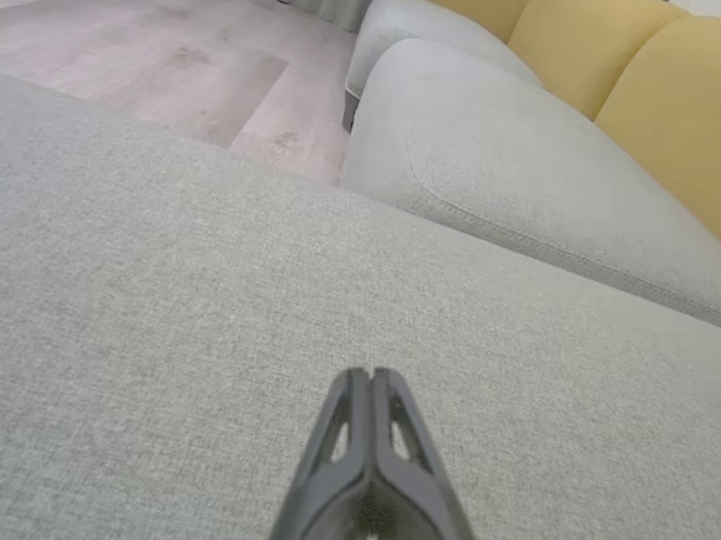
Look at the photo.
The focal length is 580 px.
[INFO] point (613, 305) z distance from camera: 40.5 centimetres.
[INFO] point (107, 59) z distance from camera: 157.3 centimetres.
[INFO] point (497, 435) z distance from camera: 22.6 centimetres.
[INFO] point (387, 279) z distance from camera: 30.5 centimetres.
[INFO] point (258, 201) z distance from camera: 33.7 centimetres.
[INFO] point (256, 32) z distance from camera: 252.8 centimetres.
